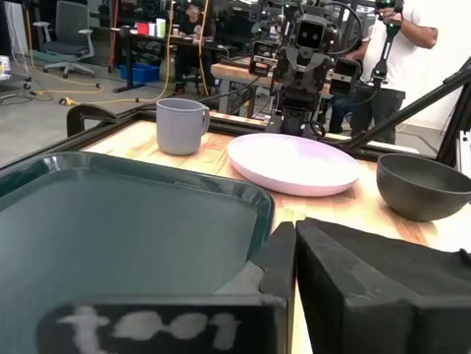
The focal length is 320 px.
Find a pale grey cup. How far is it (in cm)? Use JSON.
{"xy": [183, 116], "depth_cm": 57.4}
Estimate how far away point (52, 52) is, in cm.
456.8
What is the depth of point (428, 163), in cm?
58.3
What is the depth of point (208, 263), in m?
0.348
